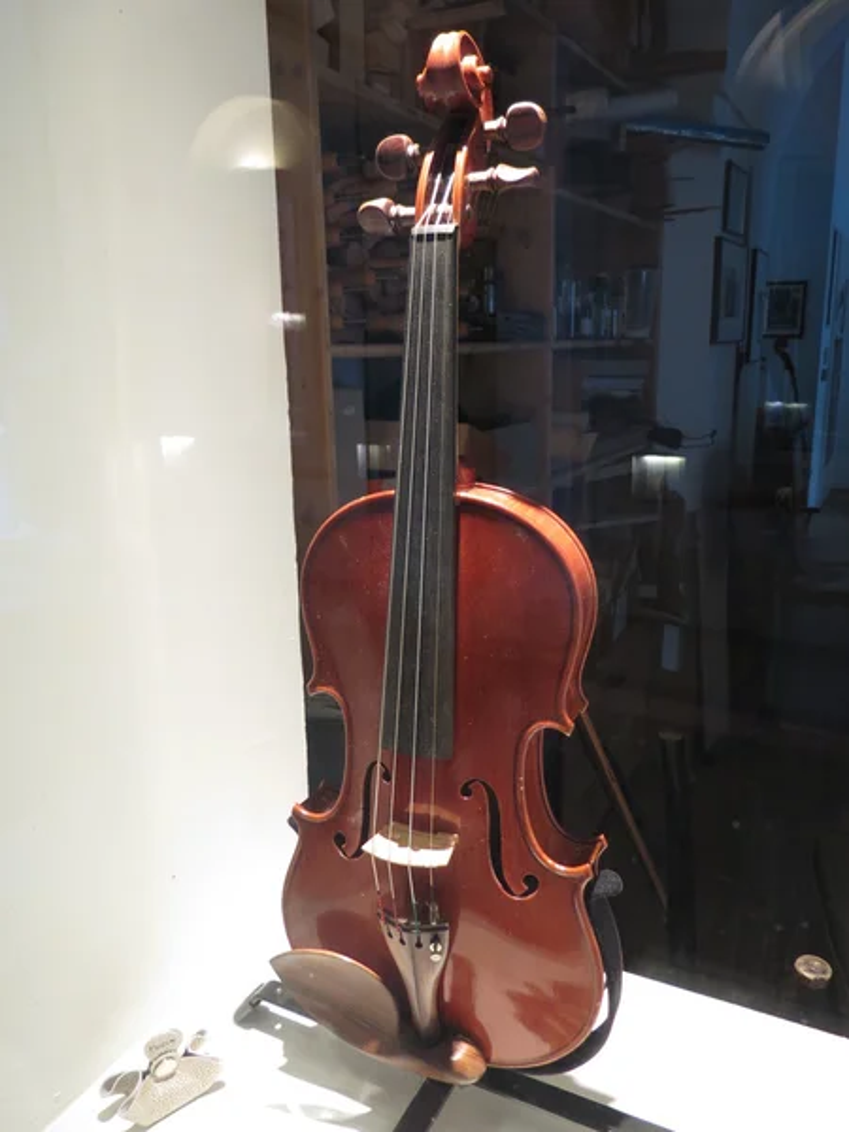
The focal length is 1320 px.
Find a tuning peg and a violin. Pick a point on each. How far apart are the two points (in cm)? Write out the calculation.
Tuning peg: pixel (504, 178), depth ≈ 67.0 cm
Violin: pixel (446, 689), depth ≈ 68.5 cm
Offset in the image plane ≈ 26.2 cm
Depth offset = 68.5 - 67.0 = 1.5 cm
Total distance = √(offset in the image plane² + depth offset²) = √(26.2² + 1.5²) = 26.2 cm
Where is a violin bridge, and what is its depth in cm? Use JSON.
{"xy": [412, 848], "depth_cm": 69.3}
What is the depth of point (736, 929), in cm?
97.4
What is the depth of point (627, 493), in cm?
97.9
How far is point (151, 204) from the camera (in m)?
0.809
